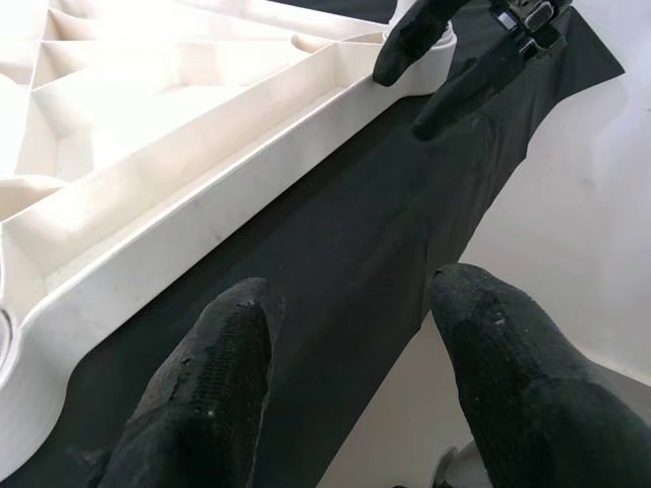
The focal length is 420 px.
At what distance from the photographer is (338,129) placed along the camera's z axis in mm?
242

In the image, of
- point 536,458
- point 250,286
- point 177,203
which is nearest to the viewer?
point 536,458

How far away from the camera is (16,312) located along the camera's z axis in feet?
0.422

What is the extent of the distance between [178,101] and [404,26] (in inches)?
5.83

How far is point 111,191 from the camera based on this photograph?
17.5 cm

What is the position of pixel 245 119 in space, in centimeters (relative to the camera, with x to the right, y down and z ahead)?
(-4.4, -6.8, 22.7)

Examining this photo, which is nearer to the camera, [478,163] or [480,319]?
[480,319]

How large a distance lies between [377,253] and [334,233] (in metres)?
0.024

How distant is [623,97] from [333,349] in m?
0.624

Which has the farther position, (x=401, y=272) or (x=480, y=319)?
(x=401, y=272)

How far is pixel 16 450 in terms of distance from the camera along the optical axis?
0.408 ft

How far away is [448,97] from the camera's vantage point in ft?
0.745

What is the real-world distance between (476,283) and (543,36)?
0.168 m

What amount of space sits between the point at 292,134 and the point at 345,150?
0.181ft

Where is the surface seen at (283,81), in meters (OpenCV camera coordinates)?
(-0.025, -0.095, 0.244)

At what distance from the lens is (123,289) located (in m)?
0.151

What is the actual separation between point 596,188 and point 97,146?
0.706 meters

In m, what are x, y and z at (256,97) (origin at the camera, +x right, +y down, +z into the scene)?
(-0.038, -0.080, 0.228)

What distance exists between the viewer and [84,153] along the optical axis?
0.230 meters

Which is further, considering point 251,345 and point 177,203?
point 177,203

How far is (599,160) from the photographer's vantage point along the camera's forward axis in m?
0.630

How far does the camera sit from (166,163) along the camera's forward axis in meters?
0.194

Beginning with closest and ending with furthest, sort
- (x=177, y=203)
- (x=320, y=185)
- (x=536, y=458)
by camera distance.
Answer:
(x=536, y=458) → (x=177, y=203) → (x=320, y=185)
